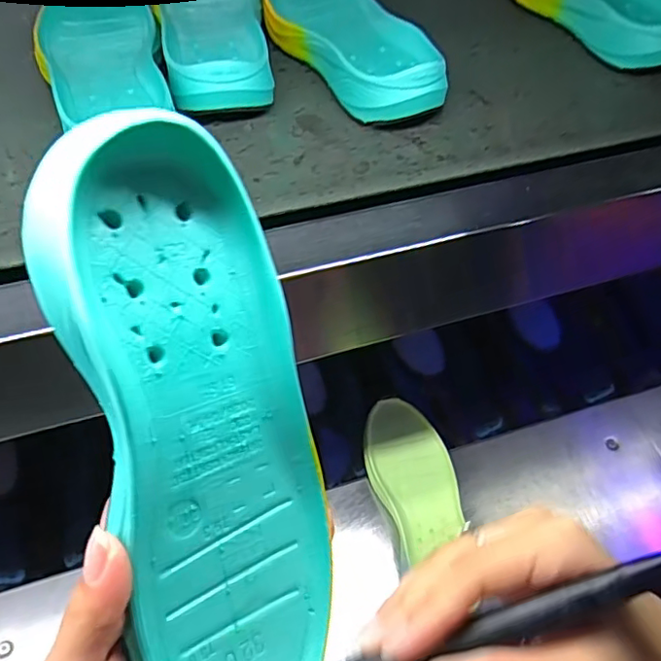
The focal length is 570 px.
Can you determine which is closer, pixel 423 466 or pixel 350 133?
pixel 350 133

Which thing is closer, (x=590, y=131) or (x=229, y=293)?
(x=229, y=293)

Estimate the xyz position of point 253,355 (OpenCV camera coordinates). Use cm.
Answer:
(-2.9, 1.1, 21.7)

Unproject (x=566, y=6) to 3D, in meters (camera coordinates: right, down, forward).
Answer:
(0.213, -0.286, 0.547)

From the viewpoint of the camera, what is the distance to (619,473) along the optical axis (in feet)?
2.369

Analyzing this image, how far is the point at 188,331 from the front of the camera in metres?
0.203

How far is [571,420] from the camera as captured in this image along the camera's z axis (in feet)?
2.477

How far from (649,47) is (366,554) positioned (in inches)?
22.01

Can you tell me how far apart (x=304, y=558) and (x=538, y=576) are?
9.6 cm

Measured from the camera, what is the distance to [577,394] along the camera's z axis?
86.1 centimetres

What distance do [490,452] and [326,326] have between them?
0.905 ft

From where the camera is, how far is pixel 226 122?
443 mm

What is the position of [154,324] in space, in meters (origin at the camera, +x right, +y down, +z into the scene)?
(-0.059, -0.001, 0.195)

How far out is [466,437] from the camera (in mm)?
865

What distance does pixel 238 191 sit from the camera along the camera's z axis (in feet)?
0.675

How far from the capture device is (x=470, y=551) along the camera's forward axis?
0.631 ft

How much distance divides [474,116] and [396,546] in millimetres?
456

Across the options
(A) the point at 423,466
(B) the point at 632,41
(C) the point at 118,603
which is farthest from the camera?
(A) the point at 423,466

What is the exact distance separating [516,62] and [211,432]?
45.0 cm

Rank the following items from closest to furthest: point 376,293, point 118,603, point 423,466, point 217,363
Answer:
1. point 118,603
2. point 217,363
3. point 423,466
4. point 376,293

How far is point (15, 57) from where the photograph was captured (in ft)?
1.531

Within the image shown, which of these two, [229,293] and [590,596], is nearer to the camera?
[590,596]

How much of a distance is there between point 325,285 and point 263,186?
1.186ft
